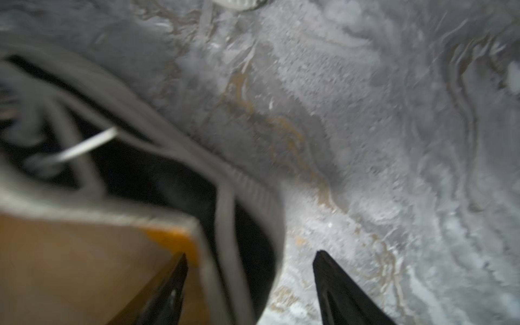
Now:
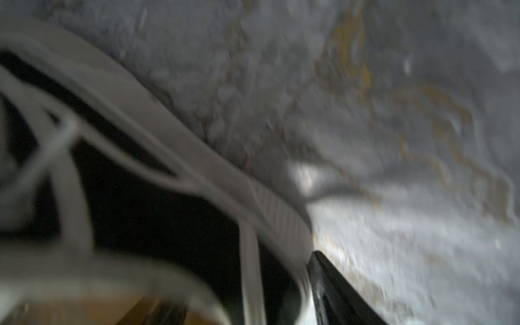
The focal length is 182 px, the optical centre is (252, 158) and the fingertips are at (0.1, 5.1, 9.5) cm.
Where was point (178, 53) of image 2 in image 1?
[125, 68]
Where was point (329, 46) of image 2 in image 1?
[229, 86]
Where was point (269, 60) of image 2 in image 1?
[193, 87]
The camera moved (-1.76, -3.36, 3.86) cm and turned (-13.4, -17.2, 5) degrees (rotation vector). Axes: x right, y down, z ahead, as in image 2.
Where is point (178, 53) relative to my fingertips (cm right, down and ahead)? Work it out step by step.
Same point in image 1: (125, 68)
Lens distortion: small
Corrected for the turn = (125, 68) rotated by (13.4, 17.2, -5) degrees = (174, 37)
Disparity in y = 37 - 53 = -16 px
Pixels from centre = 37 - 158 = -121 px
Depth = (focal length · move down - pixels from centre · move ahead) / disparity = (182 · (-3.36) - (-121) · 3.86) / (-16) = (-611.52 - (-467.06)) / (-16) = -144.46 / (-16) = 9.0 cm
Right of the camera ≈ -3.7 cm
Down from the camera ≈ -4.9 cm
Offset = (right, down, depth) - fingertips = (-3.7, -4.9, 9.0) - (0.1, 5.1, 9.5) = (-3.8, -10.0, -0.5) cm
Between the fingers? no
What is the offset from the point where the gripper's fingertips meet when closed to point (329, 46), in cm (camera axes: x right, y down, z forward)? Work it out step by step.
Same point in image 1: (229, 86)
Lens distortion: small
Corrected for the turn = (229, 86) rotated by (13.4, 17.2, -5) degrees = (276, 30)
Disparity in x = 276 - 329 = -53 px
Pixels from centre = 276 - 252 = 24 px
Depth = (focal length · move right - pixels from centre · move ahead) / disparity = (182 · (-1.76) - 24 · 3.86) / (-53) = (-320.32 - 92.64) / (-53) = -412.96 / (-53) = 7.8 cm
Right of the camera ≈ 3.3 cm
Down from the camera ≈ -4.5 cm
Offset = (right, down, depth) - fingertips = (3.3, -4.5, 7.8) - (0.1, 5.1, 9.5) = (3.2, -9.6, -1.7) cm
Between the fingers? no
